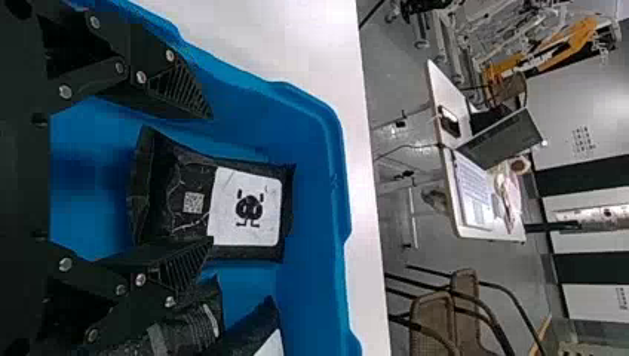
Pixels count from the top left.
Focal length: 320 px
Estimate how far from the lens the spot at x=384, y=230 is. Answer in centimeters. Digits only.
200.4
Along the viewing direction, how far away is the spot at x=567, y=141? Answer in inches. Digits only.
259.7
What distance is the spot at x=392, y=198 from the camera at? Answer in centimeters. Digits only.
217.8
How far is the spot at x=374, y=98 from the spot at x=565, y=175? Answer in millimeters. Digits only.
6426
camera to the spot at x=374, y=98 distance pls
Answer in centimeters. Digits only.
233.3
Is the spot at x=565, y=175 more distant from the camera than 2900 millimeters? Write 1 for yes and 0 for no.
1
